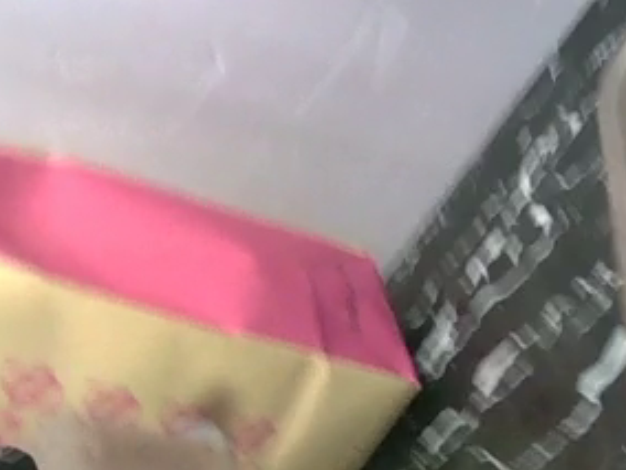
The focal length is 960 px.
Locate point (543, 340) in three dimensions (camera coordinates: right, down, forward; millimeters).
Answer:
(100, 46, 409)

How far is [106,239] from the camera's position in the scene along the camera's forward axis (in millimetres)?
435

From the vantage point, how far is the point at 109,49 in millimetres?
545

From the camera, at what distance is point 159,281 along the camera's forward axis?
16.81 inches

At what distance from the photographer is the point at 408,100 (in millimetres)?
579

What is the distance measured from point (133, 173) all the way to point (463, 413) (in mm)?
257

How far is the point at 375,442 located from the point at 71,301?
17.4 cm

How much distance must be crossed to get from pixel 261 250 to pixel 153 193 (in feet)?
0.197

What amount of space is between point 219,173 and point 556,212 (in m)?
0.226

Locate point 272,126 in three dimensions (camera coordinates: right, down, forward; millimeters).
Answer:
(-23, -62, 580)

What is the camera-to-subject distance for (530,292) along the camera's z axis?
1.424ft

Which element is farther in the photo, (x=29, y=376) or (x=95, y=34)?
(x=95, y=34)

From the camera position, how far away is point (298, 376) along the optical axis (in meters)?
0.441

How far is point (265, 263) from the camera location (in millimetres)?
475

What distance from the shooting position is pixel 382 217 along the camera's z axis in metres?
0.617

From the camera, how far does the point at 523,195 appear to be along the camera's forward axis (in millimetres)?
476

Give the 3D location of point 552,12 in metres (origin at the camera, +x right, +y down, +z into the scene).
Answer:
(0.132, -0.121, 0.537)

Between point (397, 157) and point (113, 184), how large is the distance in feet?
0.638

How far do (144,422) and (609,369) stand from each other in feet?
0.679
